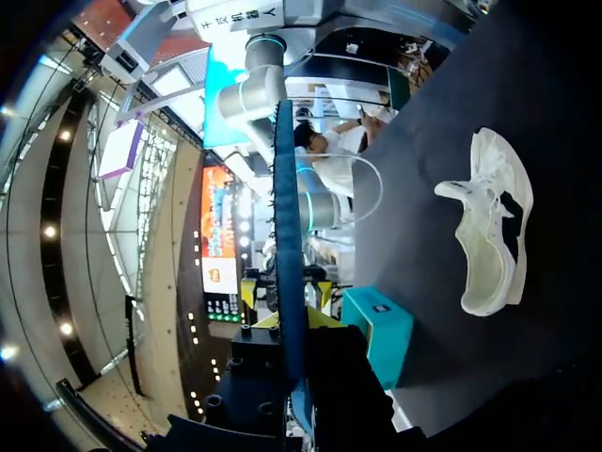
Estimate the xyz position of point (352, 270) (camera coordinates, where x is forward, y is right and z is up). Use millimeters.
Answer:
(2601, 721, -542)

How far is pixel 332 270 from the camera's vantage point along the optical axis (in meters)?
2.69

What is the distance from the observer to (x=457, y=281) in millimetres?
323

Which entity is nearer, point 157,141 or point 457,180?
point 457,180

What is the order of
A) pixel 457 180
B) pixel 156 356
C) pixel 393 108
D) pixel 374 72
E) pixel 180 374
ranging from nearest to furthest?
pixel 457 180 → pixel 393 108 → pixel 374 72 → pixel 156 356 → pixel 180 374

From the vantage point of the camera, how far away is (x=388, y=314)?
0.53 meters

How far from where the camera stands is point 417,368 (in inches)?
15.61

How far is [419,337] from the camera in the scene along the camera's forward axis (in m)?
0.43

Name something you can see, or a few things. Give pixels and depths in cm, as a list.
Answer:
- insole [287,234]: 8.1 cm

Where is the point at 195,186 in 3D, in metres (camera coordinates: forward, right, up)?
(5.922, -3.481, 1.468)

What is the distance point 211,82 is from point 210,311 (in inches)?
286.86

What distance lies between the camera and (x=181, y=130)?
439.0cm

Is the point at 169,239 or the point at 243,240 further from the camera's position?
the point at 243,240

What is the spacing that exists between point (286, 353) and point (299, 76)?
2.11m

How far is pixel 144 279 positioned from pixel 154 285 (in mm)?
407

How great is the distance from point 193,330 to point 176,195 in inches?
178.85

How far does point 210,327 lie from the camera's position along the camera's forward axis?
643.1cm

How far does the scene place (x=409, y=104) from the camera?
44.4 cm
